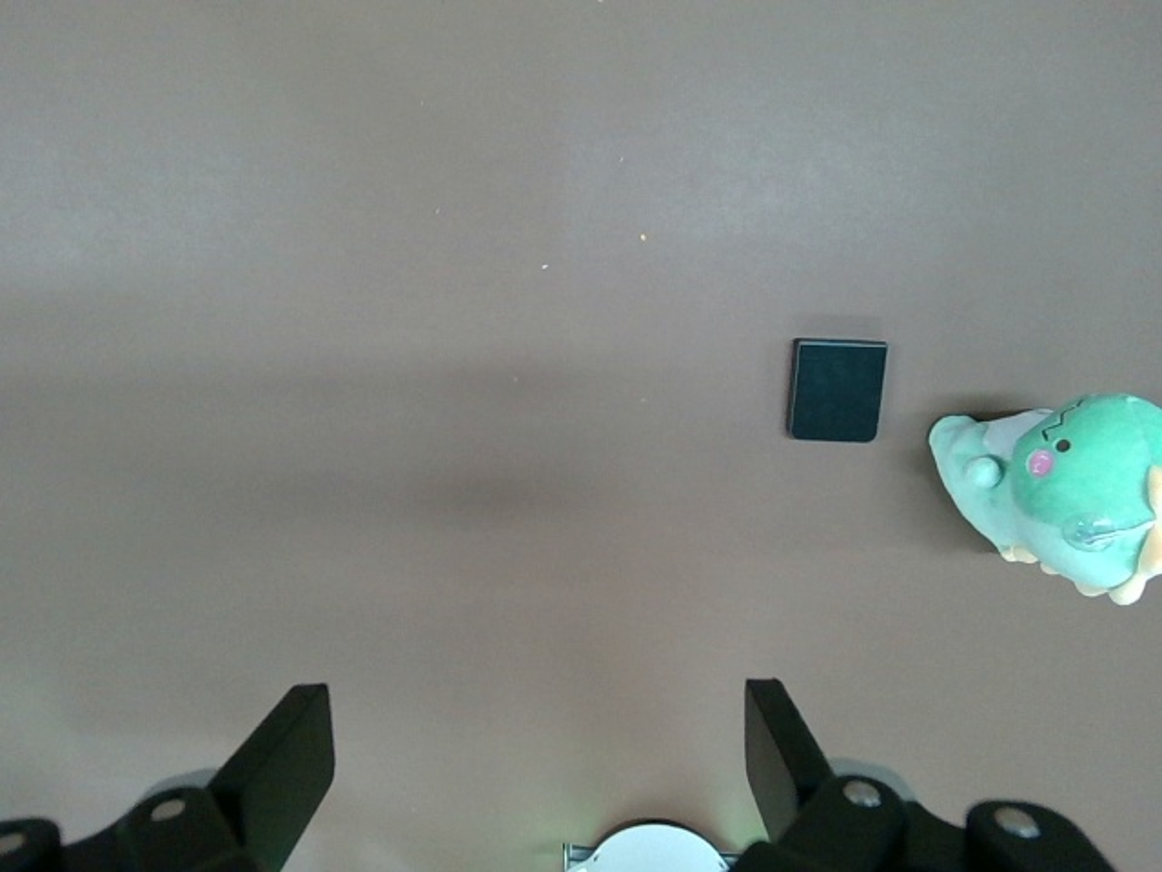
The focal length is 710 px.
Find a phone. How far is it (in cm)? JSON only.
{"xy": [837, 373], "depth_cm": 57.7}
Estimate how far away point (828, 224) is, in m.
0.554
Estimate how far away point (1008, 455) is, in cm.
49.2
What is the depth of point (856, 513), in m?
0.610
